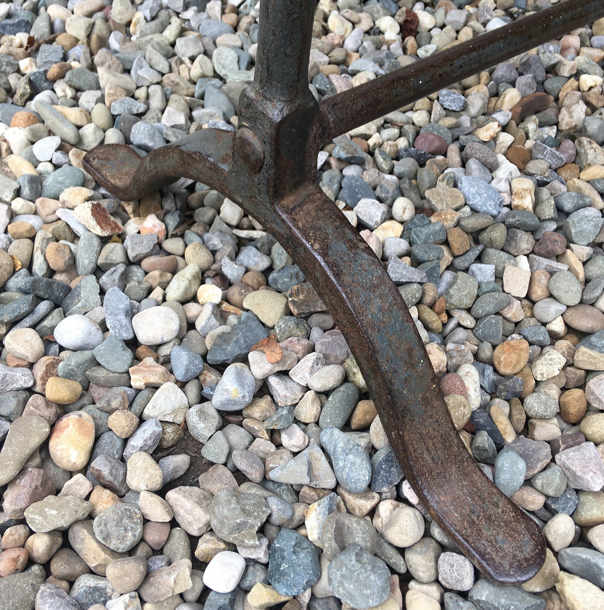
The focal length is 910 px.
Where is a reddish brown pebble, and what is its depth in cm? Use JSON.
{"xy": [530, 106], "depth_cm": 71.0}
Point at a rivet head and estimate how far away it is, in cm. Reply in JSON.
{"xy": [249, 149], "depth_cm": 46.2}
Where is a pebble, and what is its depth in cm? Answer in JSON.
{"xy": [56, 513], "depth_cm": 45.5}
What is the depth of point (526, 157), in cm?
66.4
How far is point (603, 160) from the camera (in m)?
0.66
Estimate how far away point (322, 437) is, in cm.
49.7
